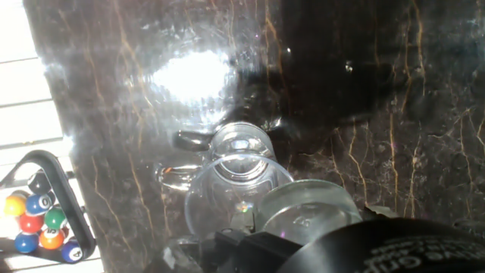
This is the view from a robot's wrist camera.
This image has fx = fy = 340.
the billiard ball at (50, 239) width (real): 0.027 m
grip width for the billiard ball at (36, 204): 0.027 m
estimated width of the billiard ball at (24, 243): 0.028 m
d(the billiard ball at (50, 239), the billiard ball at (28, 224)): 0.029 m
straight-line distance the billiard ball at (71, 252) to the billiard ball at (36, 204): 0.069 m
